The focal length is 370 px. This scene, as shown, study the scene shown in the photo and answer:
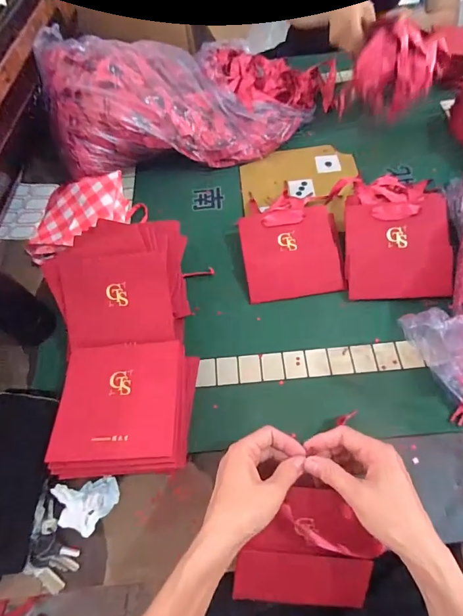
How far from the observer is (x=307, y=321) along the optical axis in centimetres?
55.2

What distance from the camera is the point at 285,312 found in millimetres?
561

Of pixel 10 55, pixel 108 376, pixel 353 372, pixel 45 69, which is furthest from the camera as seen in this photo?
pixel 45 69

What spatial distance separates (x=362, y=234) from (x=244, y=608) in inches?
20.90

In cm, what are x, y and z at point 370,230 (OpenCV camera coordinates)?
(20.3, -11.4, 54.2)

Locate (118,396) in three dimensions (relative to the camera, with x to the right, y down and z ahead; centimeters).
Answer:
(-13.4, 10.5, 43.6)

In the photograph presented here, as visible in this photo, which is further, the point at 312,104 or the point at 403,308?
the point at 312,104

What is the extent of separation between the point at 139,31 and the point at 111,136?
346 millimetres

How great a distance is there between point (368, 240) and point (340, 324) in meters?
0.131

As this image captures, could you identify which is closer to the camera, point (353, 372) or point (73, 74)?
point (353, 372)

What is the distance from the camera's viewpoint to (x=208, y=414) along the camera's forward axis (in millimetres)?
478

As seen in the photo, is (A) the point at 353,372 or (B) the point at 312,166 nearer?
(A) the point at 353,372

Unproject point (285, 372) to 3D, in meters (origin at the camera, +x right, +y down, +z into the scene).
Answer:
(0.073, 0.088, 0.501)

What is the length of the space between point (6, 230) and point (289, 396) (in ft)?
1.815

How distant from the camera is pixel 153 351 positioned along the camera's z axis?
462 millimetres

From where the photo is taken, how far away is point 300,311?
1.827 feet

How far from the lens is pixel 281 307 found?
22.17 inches

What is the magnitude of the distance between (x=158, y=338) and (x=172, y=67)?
512 millimetres

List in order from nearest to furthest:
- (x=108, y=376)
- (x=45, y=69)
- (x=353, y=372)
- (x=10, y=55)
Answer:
(x=108, y=376)
(x=353, y=372)
(x=10, y=55)
(x=45, y=69)

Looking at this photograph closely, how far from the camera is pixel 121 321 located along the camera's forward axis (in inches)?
18.83

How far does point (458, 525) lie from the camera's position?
41.4 centimetres

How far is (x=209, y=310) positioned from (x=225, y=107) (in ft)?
1.373

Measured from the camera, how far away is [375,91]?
0.640 m
